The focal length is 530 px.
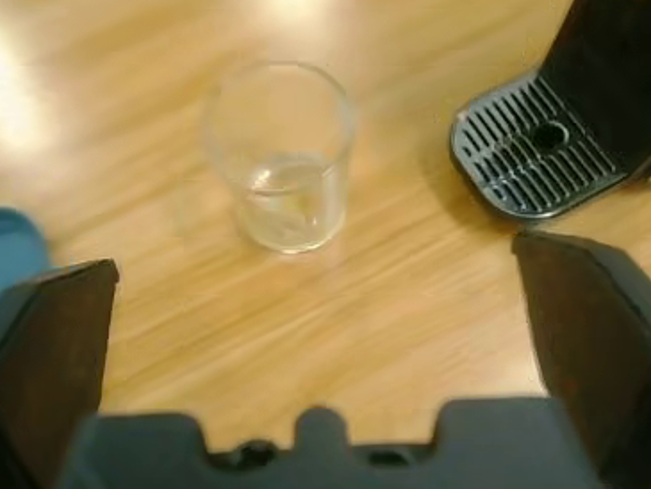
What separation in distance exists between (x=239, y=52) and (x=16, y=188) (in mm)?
172

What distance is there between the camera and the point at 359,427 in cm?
27.6

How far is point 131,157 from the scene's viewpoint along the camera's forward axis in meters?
0.346

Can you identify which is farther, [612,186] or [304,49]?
[304,49]

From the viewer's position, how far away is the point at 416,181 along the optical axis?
1.091 feet

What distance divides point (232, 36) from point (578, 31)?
218mm

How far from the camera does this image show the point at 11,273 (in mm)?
315

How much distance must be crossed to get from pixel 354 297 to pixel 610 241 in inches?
5.96

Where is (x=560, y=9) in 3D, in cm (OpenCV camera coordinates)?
(15.8, -15.7, 37.9)

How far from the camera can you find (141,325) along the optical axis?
302 mm

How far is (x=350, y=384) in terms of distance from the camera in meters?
0.285

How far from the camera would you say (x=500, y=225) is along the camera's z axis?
0.319m

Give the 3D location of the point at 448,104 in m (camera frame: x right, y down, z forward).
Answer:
(0.078, -0.089, 0.353)

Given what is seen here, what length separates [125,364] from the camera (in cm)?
29.4

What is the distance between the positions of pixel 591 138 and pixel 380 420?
198mm

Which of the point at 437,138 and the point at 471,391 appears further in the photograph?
the point at 437,138

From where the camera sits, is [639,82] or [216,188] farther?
[216,188]
